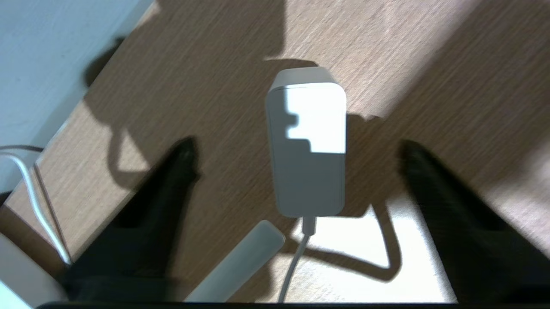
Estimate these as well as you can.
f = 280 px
1. How far into the scene is the counter at <429, 64>, counting from the camera? Answer in a sentence.
The distance from the camera to the counter at <429, 64> is 133 mm.
2. Work out whether pixel <510, 250> or pixel <392, 40> is the more distant one. Answer in a sentence.
Between pixel <392, 40> and pixel <510, 250>, the one that lies farther from the camera is pixel <392, 40>.
3. Work out how far pixel <510, 250> is from the counter at <429, 64>. Answer in a sentence.
The distance from pixel <510, 250> to the counter at <429, 64> is 95 mm.
